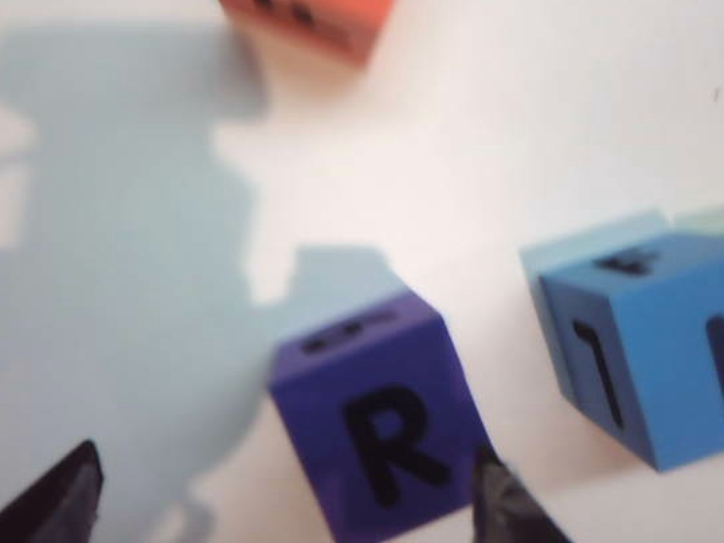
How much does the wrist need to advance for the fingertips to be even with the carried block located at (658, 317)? Something like 6.8cm.
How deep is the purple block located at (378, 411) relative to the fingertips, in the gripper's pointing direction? Around 5.3cm to go.
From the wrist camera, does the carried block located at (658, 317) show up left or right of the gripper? From what I can see, right.
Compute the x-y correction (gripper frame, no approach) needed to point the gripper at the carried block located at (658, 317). It's 9.4cm to the right and 2.3cm down in the gripper's frame.
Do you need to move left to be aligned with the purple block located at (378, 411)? no
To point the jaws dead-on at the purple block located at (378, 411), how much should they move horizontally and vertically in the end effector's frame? The alignment correction needed for the purple block located at (378, 411) in the end effector's frame is 1.8cm to the right and 4.4cm down.
